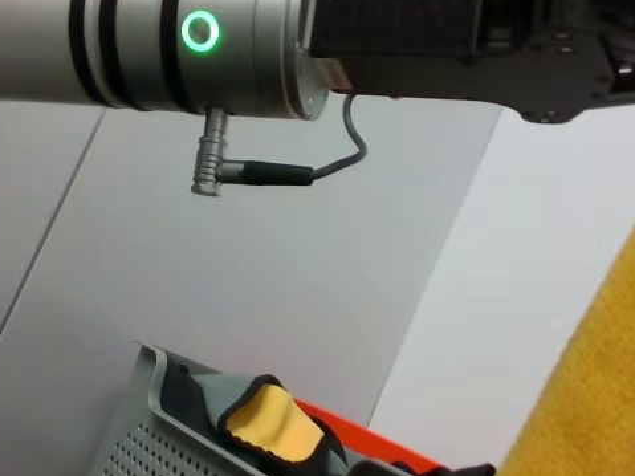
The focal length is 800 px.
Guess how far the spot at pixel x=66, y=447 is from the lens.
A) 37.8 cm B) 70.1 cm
B

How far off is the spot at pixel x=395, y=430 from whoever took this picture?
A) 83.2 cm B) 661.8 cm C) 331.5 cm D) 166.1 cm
A

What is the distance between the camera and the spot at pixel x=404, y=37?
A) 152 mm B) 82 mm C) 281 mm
C

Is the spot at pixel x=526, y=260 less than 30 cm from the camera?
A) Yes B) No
B

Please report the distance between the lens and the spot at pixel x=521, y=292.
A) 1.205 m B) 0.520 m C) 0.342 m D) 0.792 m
D

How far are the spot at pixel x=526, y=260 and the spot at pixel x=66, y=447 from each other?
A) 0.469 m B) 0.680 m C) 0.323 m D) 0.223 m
A

